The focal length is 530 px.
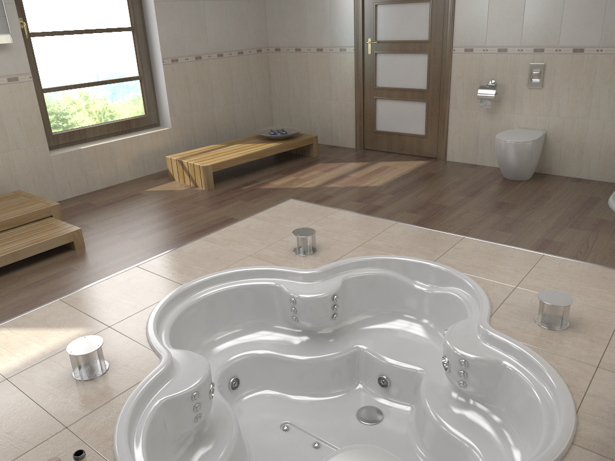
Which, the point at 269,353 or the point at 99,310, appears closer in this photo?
the point at 99,310

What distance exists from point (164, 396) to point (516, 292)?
183 centimetres

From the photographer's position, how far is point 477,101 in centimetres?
488

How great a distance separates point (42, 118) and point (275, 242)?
8.10ft

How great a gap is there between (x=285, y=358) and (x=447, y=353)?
96 centimetres

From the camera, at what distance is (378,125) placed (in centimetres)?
565

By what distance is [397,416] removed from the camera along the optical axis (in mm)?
2883

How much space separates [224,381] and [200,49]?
3716 millimetres

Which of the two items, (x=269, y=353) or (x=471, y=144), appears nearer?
(x=269, y=353)

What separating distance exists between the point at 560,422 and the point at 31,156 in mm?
4190

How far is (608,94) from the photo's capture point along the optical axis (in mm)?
4209

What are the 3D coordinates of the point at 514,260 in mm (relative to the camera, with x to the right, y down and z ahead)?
(1223, 176, 3147)

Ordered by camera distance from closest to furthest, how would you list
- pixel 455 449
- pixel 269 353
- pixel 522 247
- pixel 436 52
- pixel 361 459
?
pixel 361 459, pixel 455 449, pixel 269 353, pixel 522 247, pixel 436 52

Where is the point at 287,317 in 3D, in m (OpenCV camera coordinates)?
(-0.12, 0.51, 3.12)

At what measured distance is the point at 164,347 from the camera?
243 centimetres

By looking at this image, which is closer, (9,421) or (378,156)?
(9,421)

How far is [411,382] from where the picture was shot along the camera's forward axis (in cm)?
290

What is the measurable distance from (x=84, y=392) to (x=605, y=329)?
7.59 feet

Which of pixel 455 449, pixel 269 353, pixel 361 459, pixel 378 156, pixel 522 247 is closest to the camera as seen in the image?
pixel 361 459

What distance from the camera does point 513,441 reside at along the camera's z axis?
231 cm

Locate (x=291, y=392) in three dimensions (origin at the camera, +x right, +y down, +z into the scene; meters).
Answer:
(-0.09, 0.94, 3.08)

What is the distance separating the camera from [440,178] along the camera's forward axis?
4.72 metres

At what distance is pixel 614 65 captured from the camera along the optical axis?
13.5ft
